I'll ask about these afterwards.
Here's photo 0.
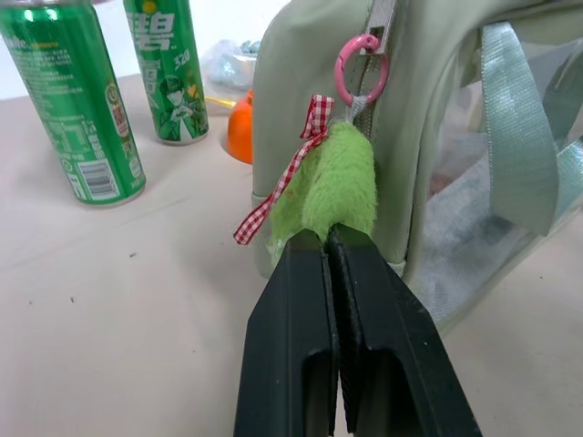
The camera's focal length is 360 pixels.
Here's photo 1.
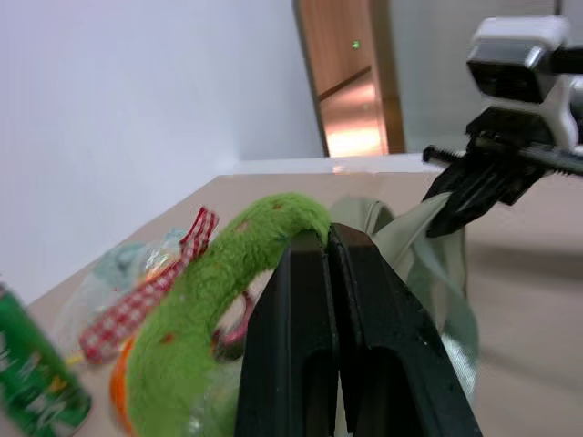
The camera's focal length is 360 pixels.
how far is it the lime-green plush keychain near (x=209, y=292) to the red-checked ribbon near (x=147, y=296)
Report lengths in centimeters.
34.4 centimetres

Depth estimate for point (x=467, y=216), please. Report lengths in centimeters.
22.5 centimetres

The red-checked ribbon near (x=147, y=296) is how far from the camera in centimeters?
41.1 centimetres

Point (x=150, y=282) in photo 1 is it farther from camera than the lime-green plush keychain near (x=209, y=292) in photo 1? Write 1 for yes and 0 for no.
1

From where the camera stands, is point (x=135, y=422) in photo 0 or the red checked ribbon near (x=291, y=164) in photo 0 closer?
the red checked ribbon near (x=291, y=164) in photo 0

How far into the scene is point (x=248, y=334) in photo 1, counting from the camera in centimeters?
6.3 centimetres

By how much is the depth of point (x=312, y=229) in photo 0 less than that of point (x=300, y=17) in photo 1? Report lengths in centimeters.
105.2 centimetres

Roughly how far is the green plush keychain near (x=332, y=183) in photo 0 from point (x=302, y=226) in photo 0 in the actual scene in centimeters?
1.6 centimetres

